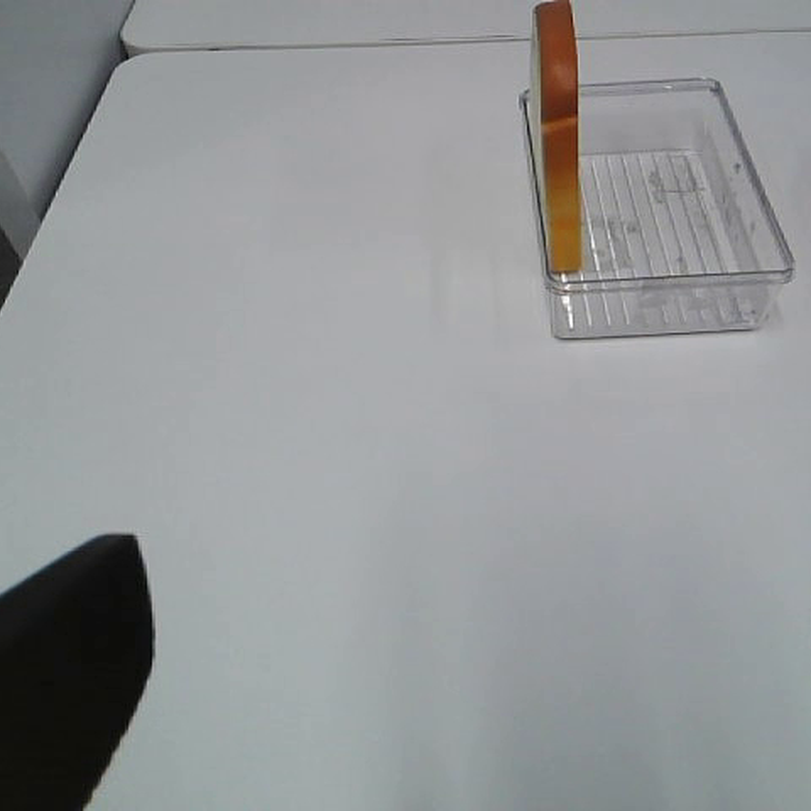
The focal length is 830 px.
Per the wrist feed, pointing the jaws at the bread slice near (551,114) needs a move up.
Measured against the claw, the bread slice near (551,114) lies right.
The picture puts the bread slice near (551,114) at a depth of 44 cm.
